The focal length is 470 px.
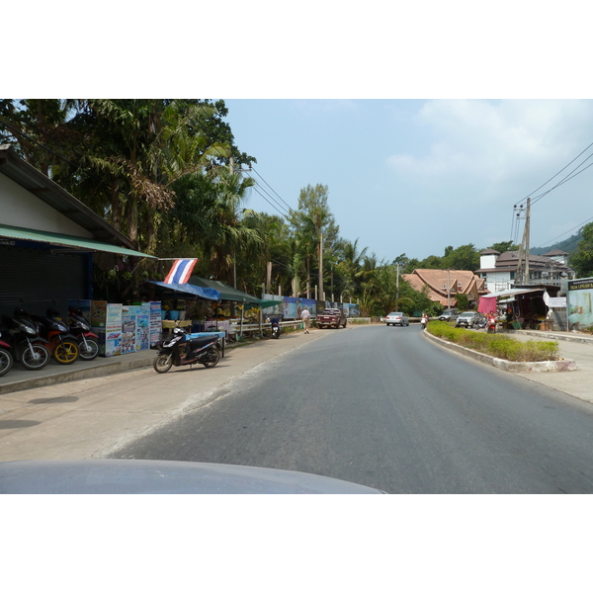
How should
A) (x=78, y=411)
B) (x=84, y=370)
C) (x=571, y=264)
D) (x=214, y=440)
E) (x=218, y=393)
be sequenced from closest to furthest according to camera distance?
(x=214, y=440), (x=78, y=411), (x=218, y=393), (x=84, y=370), (x=571, y=264)

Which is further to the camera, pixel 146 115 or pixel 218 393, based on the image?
pixel 146 115

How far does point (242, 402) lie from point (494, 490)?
14.9ft

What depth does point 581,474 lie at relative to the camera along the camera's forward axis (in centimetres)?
421

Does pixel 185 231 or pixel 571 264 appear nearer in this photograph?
pixel 185 231

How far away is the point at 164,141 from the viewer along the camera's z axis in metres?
16.6

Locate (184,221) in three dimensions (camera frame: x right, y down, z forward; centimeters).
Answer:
(-448, -298, 1897)

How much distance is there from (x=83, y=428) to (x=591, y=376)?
395 inches

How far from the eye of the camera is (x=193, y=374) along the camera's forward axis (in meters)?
11.3

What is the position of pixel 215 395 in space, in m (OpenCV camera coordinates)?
(-1.42, 1.75, 8.35)

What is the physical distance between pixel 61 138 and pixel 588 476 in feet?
53.7

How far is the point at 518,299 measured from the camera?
31.4 metres

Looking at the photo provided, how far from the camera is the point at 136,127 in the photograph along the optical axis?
50.2 feet

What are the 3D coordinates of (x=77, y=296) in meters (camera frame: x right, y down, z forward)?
(-6.79, 0.02, 14.71)

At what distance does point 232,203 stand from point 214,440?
18763 millimetres

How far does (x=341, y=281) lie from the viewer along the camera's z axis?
168 feet

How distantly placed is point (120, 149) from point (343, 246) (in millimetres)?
42328

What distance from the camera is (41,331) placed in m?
11.1

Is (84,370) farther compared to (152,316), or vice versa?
(152,316)

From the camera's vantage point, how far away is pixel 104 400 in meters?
8.08

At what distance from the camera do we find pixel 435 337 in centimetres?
2364

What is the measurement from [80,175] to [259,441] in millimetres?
14288

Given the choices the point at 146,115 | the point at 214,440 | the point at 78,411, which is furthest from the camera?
the point at 146,115
